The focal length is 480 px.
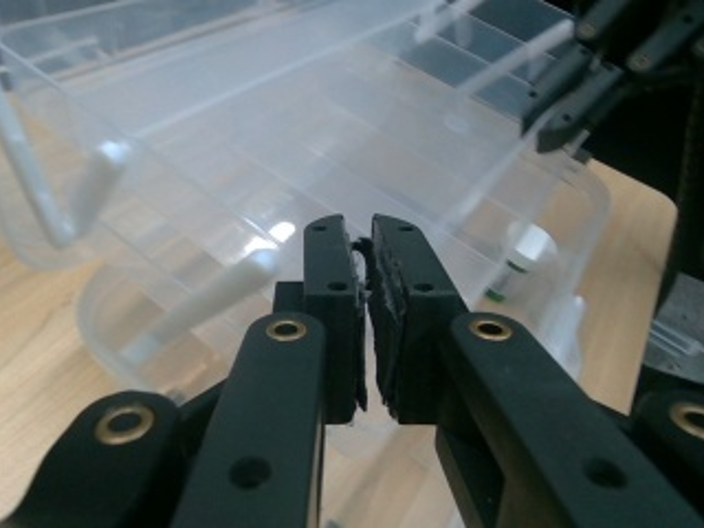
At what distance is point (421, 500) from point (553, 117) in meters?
0.218

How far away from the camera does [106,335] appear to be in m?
0.302

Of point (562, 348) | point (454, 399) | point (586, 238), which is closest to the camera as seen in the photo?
point (454, 399)

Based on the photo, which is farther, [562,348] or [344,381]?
[562,348]

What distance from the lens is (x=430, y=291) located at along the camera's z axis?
8.4 cm

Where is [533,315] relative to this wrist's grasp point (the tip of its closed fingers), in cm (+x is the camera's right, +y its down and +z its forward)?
(14.8, 4.6, 28.6)

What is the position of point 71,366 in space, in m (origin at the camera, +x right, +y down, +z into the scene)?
(-0.173, 0.063, 0.283)

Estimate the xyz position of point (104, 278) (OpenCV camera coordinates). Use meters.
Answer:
(-0.175, 0.010, 0.327)

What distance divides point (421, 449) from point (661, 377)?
23.9 cm

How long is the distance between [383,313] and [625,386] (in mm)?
346

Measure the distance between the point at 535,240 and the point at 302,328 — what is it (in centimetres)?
32.3

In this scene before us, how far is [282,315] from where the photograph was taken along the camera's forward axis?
0.263 ft

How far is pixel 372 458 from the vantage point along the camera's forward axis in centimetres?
28.9

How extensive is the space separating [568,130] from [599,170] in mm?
399

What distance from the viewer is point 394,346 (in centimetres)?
8.8

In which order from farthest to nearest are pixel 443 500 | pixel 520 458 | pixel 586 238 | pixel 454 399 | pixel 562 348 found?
1. pixel 586 238
2. pixel 443 500
3. pixel 562 348
4. pixel 454 399
5. pixel 520 458

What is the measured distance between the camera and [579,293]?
16.66 inches

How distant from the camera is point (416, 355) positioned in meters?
0.086

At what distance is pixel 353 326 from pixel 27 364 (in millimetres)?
281

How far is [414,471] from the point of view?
290mm

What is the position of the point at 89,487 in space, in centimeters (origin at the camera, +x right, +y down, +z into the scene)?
(-2.8, 2.4, 4.9)

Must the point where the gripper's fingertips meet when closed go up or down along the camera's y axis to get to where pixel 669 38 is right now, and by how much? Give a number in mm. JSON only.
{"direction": "up", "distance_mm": 95}

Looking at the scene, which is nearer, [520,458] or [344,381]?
[520,458]

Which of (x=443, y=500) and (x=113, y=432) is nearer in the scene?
(x=113, y=432)

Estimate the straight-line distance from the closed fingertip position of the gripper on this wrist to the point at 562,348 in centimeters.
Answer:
18.5

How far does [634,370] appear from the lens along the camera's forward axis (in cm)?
38.0

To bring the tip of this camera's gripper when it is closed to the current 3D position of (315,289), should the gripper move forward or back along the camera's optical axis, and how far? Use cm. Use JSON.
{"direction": "back", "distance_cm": 2.1}
